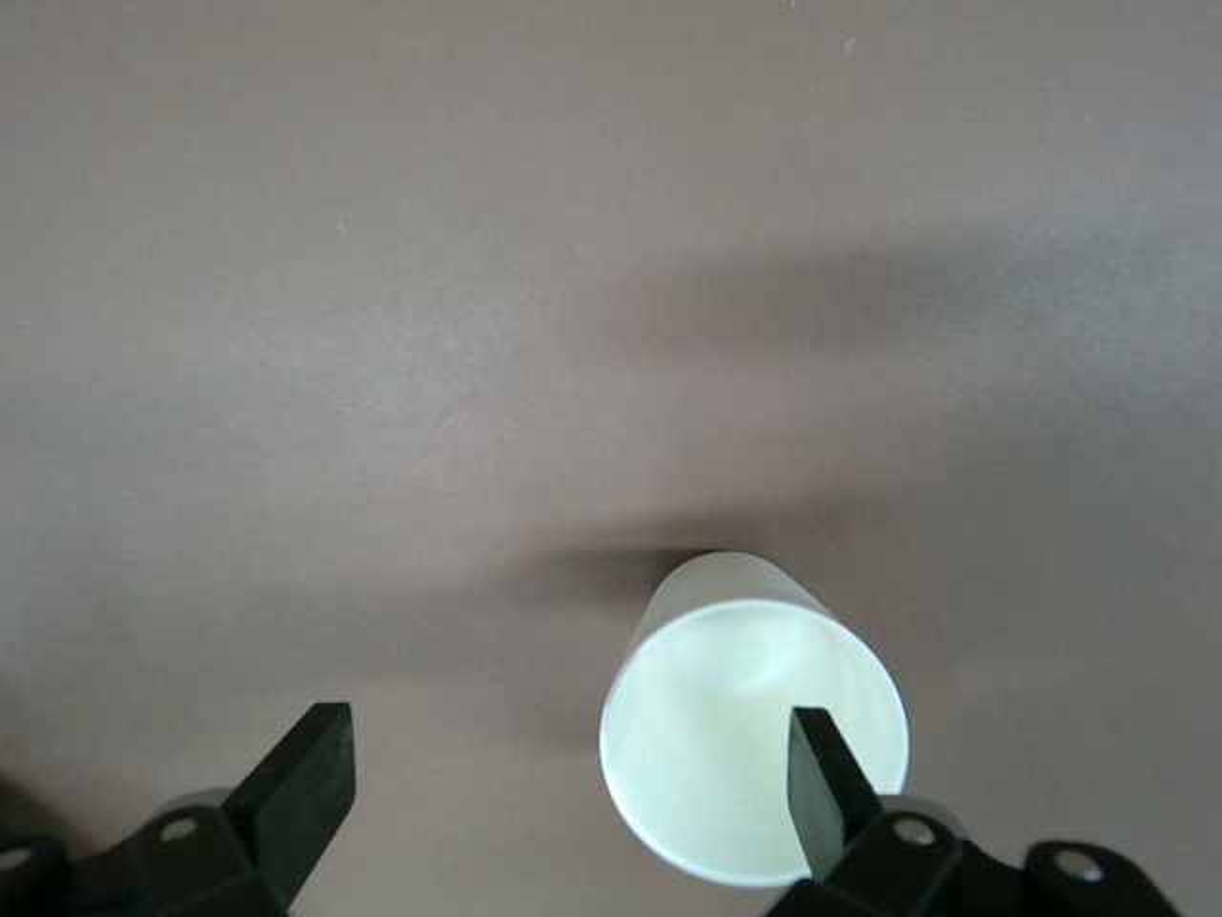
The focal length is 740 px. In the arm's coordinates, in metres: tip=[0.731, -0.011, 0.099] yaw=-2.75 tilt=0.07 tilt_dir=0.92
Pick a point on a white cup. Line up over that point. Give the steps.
White cup: at (736, 648)
Spot straight below the gripper: (605, 605)
Gap right in the image ~ 0.047 m
Gap up in the image ~ -0.015 m
Image right, in the arm's axes = (cos(yaw), sin(yaw)) = (cos(-2.75), sin(-2.75)) = (-0.924, -0.382)
Image up, in the arm's axes = (-sin(yaw), cos(yaw)) = (0.382, -0.924)
Move = gap right * image right + gap up * image up = 0.047 * (-0.924, -0.382) + (-0.015) * (0.382, -0.924) = (-0.049, -0.004) m
Target = tip + move = (0.731, -0.011) + (-0.049, -0.004) = (0.682, -0.015) m
Length of the move = sqrt((-0.049)**2 + (-0.004)**2) = 0.049 m
Already lined up (within 0.02 m)? 0.049 >= 0.02, so no
